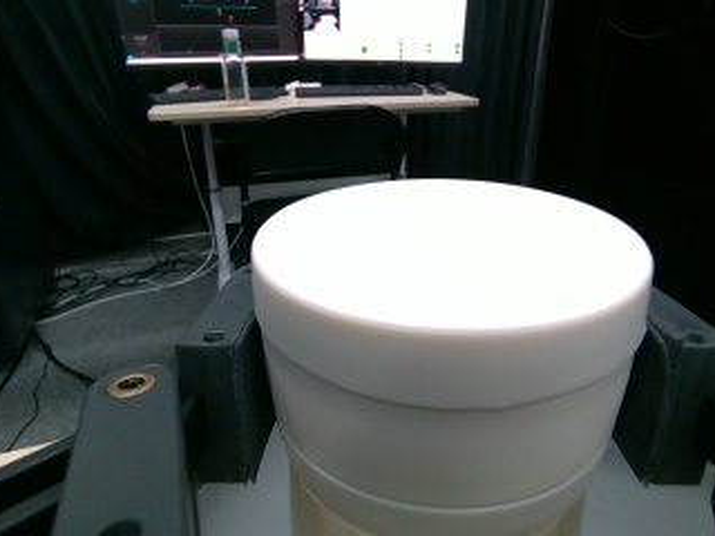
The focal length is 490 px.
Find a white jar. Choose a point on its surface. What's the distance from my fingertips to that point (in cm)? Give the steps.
Where the fingertips would meet: pixel (427, 301), depth ≈ 11.4 cm
White jar: pixel (450, 336), depth ≈ 5.4 cm
Ahead = object depth - fingertip depth = 5.4 - 11.4 = -6.0 cm
Right of the fingertips ≈ -0.2 cm
Down from the fingertips ≈ 0.0 cm
Total distance = √(ahead² + right² + down²) = √((-6.0)² + (-0.2)² + 0.0²) = 6.0 cm
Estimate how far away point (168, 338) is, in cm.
158.1
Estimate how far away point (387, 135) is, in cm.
129.4
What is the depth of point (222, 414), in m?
0.074
